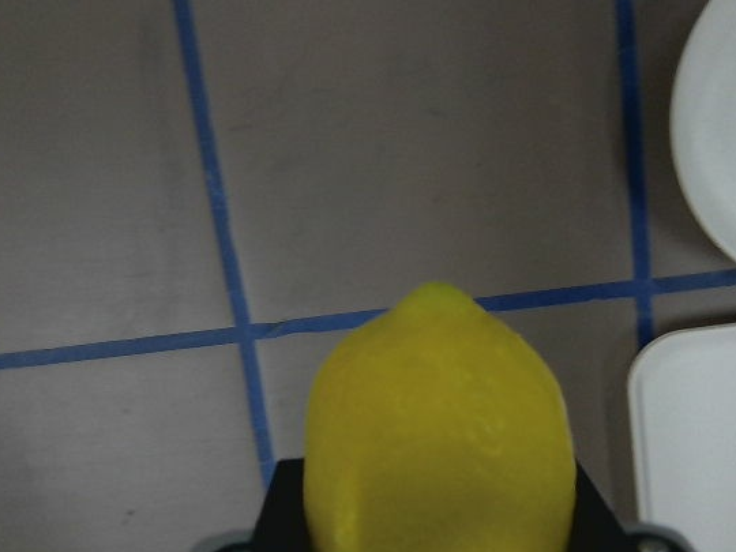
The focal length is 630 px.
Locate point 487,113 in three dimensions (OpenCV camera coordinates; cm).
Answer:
(6.6, -9.0, 35.0)

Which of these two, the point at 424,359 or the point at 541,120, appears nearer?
the point at 424,359

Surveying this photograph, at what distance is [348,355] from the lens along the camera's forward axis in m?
0.135

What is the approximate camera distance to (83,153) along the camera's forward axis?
14.24 inches

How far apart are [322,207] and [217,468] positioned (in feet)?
0.585

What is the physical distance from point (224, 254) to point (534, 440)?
0.280m

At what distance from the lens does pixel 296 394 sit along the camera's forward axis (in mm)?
391

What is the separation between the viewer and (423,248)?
0.368m

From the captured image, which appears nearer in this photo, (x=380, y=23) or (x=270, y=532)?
(x=270, y=532)

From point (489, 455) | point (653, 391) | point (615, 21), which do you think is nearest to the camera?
point (489, 455)

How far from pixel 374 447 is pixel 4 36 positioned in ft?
1.135

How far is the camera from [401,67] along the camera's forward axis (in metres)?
0.346

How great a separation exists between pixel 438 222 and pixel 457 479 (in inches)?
10.13

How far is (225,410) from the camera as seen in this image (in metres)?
0.394

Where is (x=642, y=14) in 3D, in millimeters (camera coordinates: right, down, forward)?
(148, -141, 336)

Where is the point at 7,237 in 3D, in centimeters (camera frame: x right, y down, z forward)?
(-21.1, -2.2, 37.4)

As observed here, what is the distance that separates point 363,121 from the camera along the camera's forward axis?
13.91 inches

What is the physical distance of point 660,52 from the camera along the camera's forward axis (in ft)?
1.117

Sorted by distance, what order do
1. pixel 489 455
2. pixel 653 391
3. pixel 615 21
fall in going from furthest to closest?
pixel 653 391 → pixel 615 21 → pixel 489 455

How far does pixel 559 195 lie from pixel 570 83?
0.062 metres

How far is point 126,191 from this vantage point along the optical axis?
1.201 feet

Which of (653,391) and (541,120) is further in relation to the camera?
(653,391)

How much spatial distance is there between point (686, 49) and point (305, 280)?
0.776 feet
